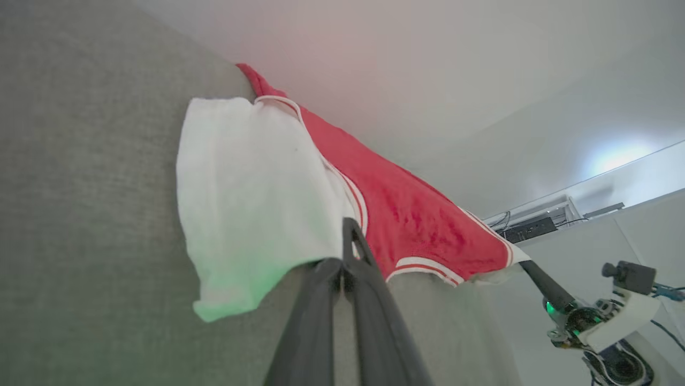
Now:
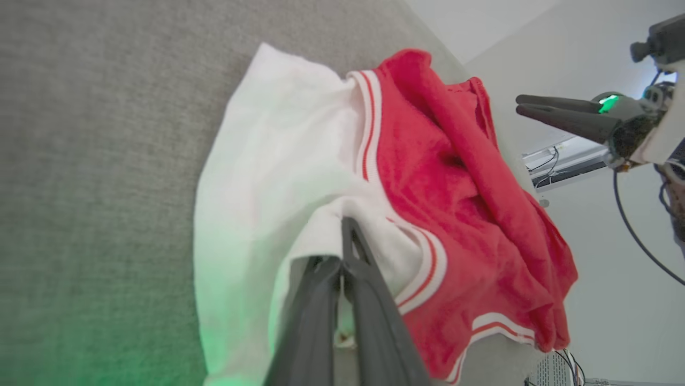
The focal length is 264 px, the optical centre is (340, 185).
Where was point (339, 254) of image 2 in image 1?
moved
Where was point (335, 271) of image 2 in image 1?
on the gripper
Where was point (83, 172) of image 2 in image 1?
out of view
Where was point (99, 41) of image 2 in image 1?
out of view
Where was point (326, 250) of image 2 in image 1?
moved
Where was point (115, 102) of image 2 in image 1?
out of view
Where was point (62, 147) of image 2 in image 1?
out of view
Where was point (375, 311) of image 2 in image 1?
on the gripper
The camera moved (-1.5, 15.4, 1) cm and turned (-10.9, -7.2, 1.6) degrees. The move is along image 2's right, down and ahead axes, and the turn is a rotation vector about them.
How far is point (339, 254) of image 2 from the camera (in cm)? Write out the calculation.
Match in image 1: it moved, so can't triangulate
Estimated depth: about 8.1 cm
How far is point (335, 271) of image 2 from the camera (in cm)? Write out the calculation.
Match in image 1: it moves with the camera, so can't triangulate
Estimated depth: about 7.6 cm
